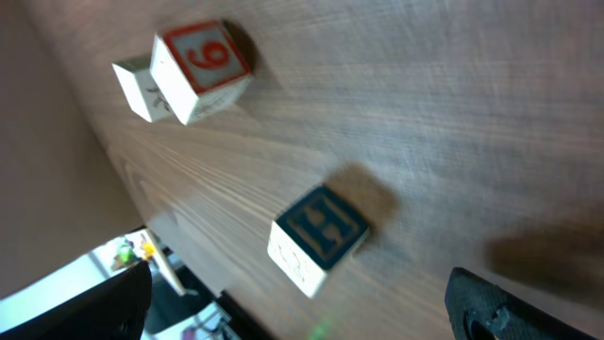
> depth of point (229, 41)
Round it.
About 13 centimeters
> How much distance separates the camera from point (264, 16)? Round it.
About 11 centimeters
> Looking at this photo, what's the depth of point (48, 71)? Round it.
About 54 centimeters
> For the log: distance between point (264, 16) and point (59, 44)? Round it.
About 47 centimeters
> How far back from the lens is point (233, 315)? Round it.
About 39 centimeters
